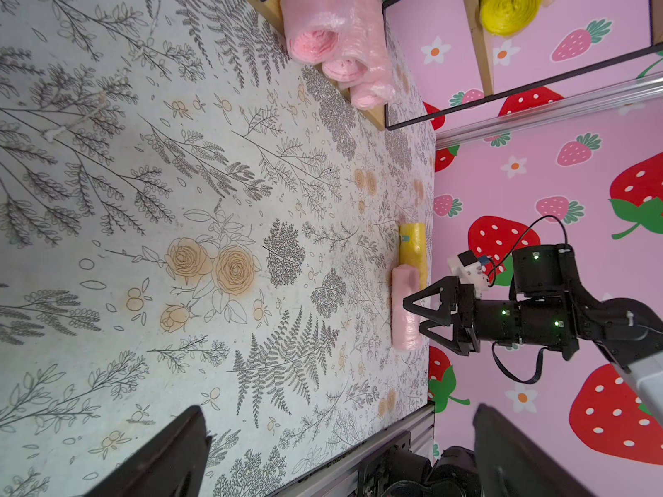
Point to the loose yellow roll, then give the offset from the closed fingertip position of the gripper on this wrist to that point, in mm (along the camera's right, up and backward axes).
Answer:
(411,254), offset (148, 42, -425)

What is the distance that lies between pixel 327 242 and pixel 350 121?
0.579ft

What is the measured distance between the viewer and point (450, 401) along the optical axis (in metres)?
0.670

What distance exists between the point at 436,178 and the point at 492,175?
153mm

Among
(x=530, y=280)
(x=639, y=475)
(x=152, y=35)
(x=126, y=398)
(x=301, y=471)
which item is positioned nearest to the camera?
(x=126, y=398)

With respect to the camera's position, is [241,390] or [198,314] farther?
[241,390]

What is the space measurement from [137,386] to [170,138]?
15.2 centimetres

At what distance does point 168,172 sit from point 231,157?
54 millimetres

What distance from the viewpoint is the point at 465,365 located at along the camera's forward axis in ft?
2.202

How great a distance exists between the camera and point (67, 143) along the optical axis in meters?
0.156

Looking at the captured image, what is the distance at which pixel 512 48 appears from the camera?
59.0 cm

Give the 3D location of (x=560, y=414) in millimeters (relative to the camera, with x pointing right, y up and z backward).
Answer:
(484, -328, -549)

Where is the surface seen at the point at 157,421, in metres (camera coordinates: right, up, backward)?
(-0.110, -0.103, -0.180)

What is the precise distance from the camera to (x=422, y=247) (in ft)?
1.704

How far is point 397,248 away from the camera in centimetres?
52.5

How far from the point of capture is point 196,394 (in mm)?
201

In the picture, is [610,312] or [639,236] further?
[639,236]

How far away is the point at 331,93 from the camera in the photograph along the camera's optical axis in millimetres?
364
